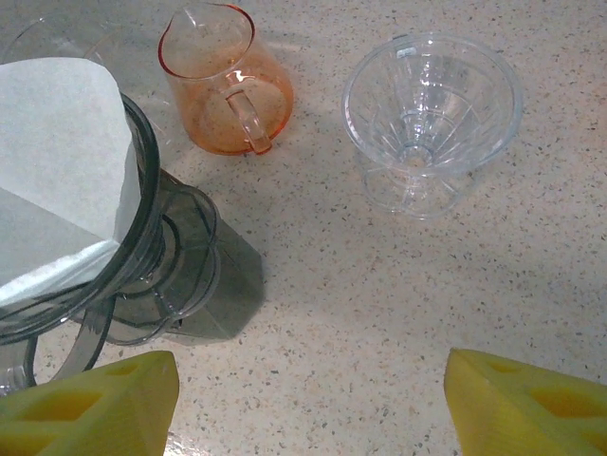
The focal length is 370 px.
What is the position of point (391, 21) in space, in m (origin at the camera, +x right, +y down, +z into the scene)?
(0.084, -0.205, 0.360)

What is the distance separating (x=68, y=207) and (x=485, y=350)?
250 mm

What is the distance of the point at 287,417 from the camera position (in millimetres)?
252

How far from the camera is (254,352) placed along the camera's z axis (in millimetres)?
271

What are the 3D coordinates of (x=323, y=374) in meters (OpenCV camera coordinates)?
(0.013, 0.099, 0.258)

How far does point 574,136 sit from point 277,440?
0.317 meters

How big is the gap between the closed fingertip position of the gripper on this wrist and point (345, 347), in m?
0.178

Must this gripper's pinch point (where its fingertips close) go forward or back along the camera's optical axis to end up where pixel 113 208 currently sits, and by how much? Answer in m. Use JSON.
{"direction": "forward", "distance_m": 0.023}

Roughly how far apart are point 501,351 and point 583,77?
238 mm

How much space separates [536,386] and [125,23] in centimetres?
51.4

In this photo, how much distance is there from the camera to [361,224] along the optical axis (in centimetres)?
29.2

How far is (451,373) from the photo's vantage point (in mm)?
90

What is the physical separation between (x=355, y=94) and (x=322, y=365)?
0.185m

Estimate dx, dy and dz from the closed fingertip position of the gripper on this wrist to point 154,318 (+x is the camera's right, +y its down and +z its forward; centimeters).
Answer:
(-7.4, 0.7, 8.5)

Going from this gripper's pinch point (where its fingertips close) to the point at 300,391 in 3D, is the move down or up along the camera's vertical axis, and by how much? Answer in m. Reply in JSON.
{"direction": "down", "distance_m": 0.076}

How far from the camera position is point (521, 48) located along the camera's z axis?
0.324 meters

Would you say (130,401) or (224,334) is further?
(224,334)

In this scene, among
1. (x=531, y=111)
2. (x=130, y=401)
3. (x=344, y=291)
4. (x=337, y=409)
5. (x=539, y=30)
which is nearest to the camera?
(x=130, y=401)

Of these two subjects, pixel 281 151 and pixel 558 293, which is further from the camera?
pixel 281 151

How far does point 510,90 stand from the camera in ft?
0.714

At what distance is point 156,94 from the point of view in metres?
0.379

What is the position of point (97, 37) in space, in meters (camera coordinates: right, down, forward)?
(-0.241, -0.225, 0.426)

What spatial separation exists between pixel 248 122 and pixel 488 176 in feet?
0.617

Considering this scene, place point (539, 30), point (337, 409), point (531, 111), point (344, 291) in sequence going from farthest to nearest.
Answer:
point (539, 30) > point (531, 111) > point (344, 291) > point (337, 409)

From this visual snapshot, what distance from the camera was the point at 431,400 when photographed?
0.241 meters

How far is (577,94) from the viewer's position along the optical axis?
0.984 feet
